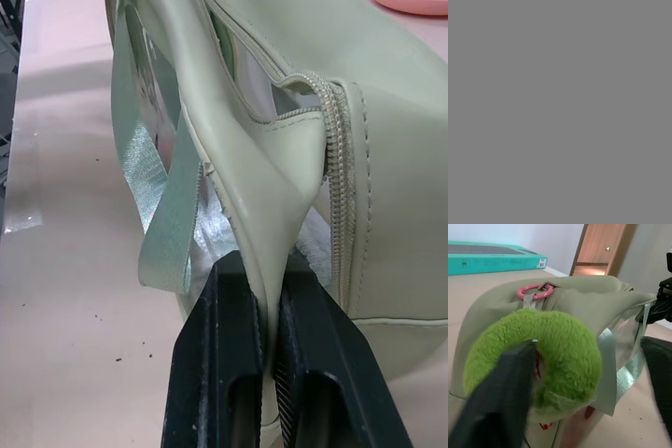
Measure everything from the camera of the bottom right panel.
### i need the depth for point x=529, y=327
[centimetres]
10.7 centimetres

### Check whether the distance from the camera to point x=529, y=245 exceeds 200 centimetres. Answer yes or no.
no

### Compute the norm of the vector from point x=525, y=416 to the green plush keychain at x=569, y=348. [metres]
0.037 metres

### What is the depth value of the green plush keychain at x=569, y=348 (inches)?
4.0 inches

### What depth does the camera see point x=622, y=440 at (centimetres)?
23.7 centimetres

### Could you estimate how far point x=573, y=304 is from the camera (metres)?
0.153 metres

